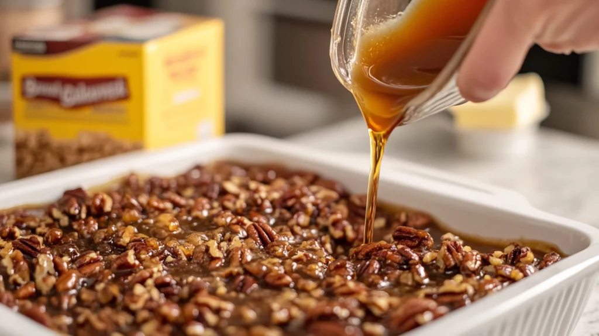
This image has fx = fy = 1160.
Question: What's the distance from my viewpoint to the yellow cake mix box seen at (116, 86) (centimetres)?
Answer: 80 cm

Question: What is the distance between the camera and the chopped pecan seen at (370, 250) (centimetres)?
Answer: 64 cm

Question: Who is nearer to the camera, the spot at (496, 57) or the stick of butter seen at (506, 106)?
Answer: The spot at (496, 57)

